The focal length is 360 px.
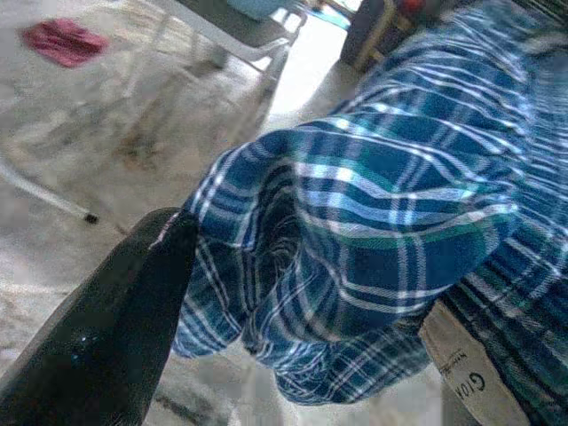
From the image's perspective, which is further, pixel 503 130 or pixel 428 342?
pixel 503 130

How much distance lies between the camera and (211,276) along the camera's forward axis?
10.6cm

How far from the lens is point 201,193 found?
0.10 meters

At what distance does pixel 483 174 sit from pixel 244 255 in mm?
64

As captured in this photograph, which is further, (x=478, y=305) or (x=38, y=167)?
(x=38, y=167)

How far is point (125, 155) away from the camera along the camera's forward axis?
1067 millimetres

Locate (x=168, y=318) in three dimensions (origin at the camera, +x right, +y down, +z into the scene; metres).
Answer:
(-0.026, 0.023, 0.079)

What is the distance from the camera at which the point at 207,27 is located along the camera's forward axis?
3.333 feet

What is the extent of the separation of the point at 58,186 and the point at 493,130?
104.6 cm

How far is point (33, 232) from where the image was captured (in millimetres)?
854

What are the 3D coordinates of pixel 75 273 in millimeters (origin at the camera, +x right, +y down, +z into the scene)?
(-496, 142, 843)

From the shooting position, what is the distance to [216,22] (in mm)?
1019

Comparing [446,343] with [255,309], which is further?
[255,309]

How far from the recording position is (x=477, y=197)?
0.249 ft

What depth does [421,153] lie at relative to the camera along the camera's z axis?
0.08 m

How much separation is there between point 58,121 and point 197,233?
1167 millimetres
